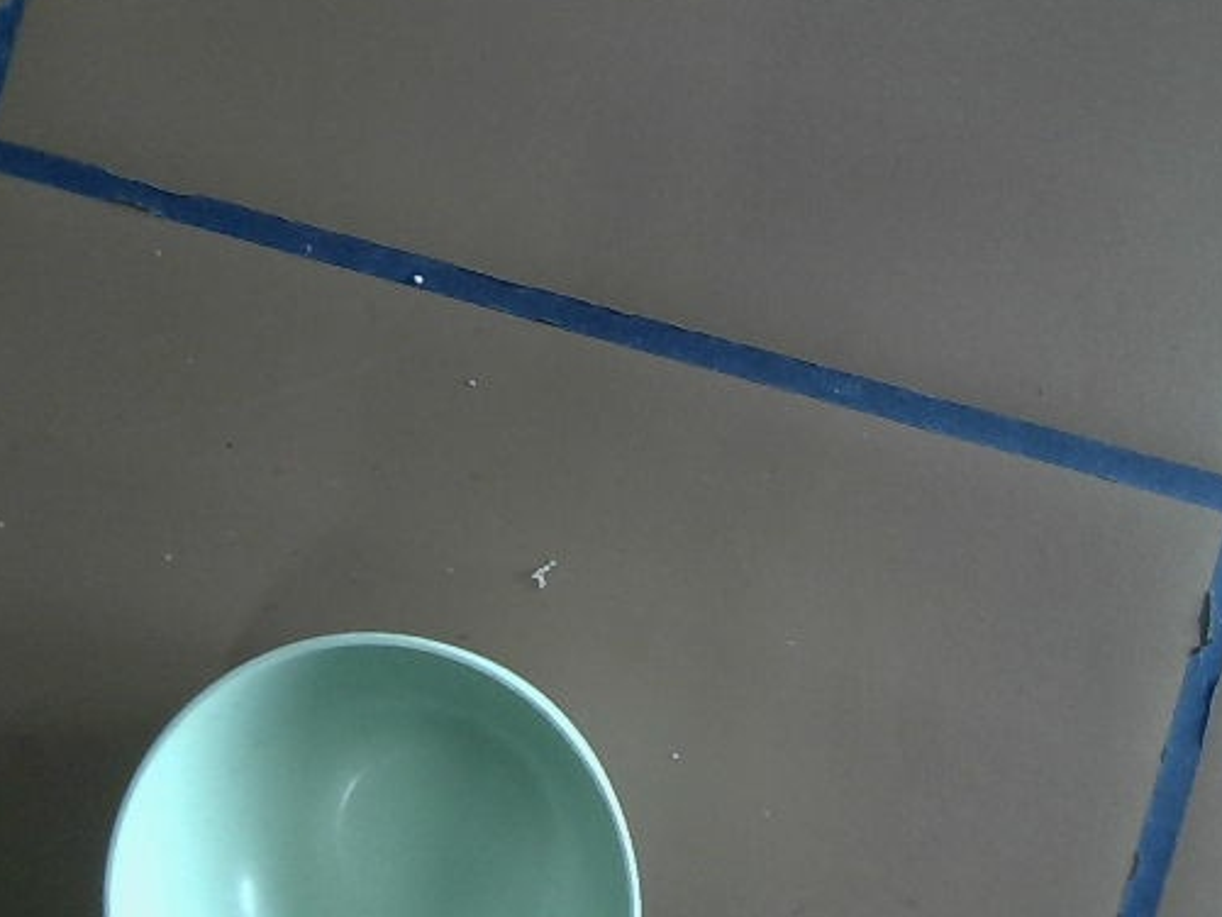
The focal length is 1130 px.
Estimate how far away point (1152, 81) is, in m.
0.323
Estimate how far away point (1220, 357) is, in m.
0.321
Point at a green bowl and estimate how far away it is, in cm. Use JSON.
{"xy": [371, 840], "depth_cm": 32.6}
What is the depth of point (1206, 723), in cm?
32.0
